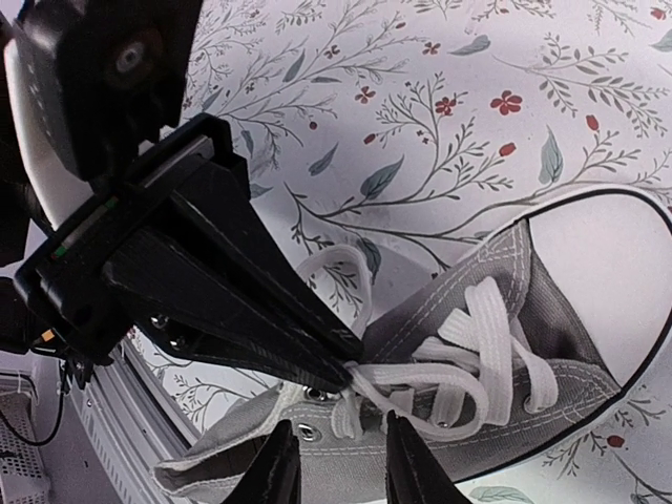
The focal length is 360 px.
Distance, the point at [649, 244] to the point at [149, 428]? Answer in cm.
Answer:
36.3 centimeters.
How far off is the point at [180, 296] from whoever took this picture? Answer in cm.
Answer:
9.3 centimeters.
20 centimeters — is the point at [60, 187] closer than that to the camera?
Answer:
Yes.
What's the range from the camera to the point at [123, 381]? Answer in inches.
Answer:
11.9 inches.
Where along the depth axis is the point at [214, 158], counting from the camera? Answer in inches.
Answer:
5.4 inches.
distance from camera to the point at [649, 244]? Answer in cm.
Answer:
8.8 centimeters.
